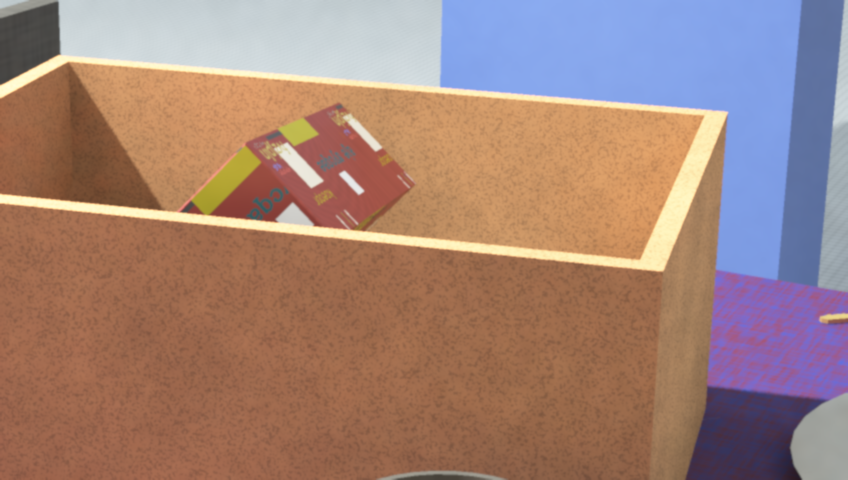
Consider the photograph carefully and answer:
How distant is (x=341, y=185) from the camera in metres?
0.93

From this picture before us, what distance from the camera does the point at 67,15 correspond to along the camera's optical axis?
4877 millimetres

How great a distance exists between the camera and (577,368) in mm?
801

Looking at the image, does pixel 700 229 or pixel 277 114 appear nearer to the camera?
pixel 700 229

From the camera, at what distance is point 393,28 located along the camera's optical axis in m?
4.82

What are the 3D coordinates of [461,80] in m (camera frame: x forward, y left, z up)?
(2.718, -0.053, 0.224)

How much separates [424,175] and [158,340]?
0.839ft

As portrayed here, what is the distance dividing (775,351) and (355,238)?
426 millimetres

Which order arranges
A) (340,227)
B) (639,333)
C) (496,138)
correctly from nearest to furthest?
(639,333), (340,227), (496,138)

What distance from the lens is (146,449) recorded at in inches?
34.04

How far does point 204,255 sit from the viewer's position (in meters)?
0.83

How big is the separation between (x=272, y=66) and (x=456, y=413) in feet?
11.96

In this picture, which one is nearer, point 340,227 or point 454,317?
point 454,317

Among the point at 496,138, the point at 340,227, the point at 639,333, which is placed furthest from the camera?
the point at 496,138

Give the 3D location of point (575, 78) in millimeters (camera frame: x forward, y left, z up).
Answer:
(2641, -207, 221)

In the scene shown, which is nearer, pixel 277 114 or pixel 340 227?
pixel 340 227

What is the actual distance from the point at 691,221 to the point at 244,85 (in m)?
0.30

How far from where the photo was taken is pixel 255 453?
85.2cm

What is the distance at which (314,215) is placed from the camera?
865mm

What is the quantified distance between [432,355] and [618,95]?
1840 millimetres

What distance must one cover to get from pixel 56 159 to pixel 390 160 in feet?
0.66

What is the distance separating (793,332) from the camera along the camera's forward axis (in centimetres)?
118.6

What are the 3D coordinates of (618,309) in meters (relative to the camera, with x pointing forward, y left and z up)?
(0.789, -0.079, -0.028)
